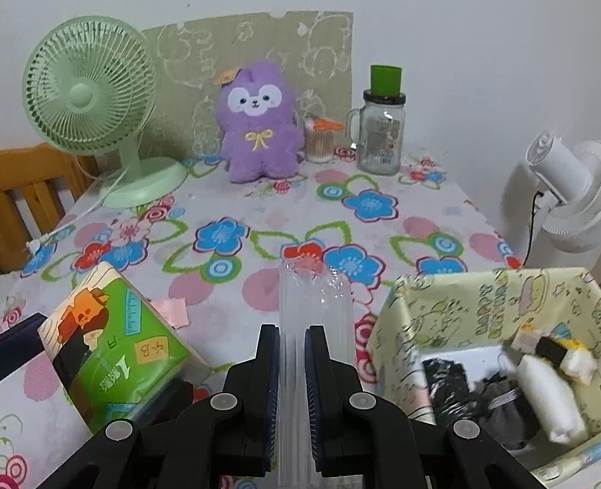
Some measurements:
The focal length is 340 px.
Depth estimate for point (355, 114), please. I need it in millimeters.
642 mm
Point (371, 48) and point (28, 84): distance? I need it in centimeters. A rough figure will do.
60 cm
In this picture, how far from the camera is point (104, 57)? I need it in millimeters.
339 mm
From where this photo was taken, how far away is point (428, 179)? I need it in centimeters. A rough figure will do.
56 cm
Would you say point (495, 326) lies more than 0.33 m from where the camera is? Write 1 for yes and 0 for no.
0
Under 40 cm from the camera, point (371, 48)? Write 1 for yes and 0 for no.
0
